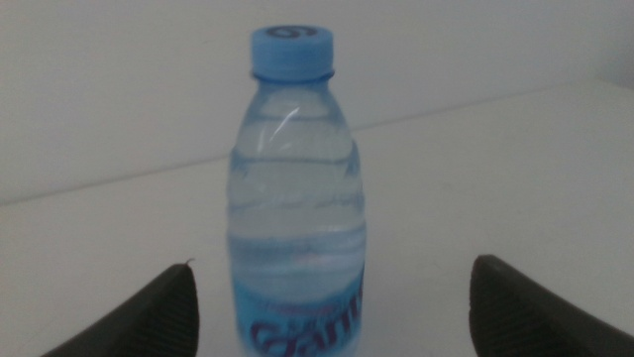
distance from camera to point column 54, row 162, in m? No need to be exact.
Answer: 0.38 m
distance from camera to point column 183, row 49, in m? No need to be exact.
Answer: 0.38 m
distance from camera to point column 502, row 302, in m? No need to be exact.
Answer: 0.10 m
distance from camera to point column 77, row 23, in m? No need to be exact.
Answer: 0.34 m
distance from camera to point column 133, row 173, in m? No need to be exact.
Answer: 0.41 m
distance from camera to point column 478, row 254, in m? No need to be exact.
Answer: 0.31 m
